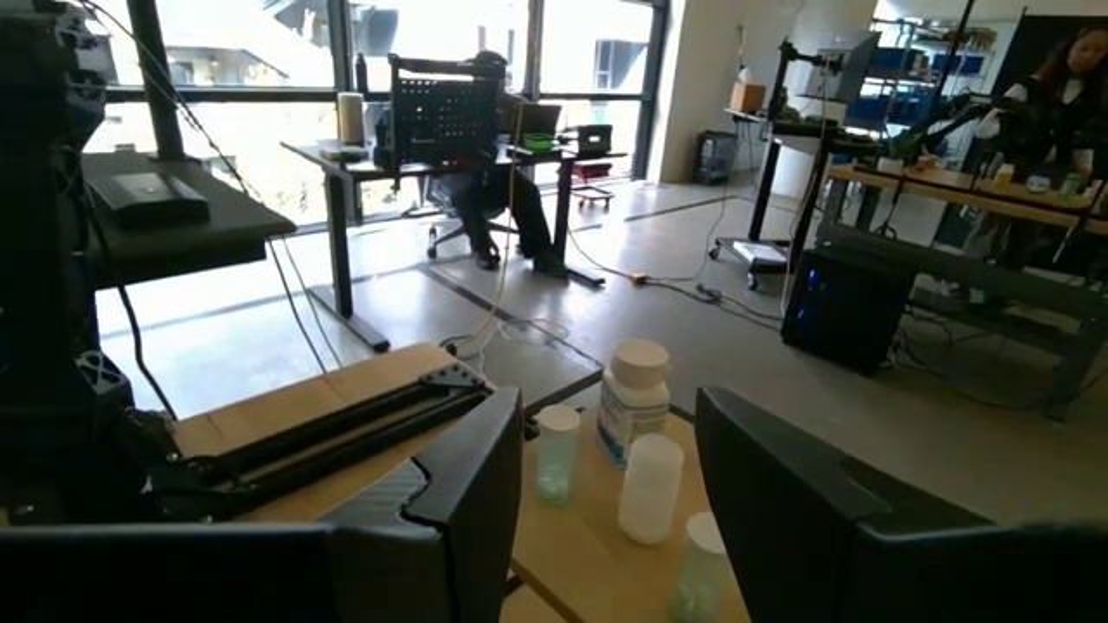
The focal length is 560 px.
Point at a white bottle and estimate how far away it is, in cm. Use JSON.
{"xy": [632, 409], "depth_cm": 38.8}
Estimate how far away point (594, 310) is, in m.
3.00
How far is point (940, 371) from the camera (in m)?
2.70
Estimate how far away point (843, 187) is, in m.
2.96
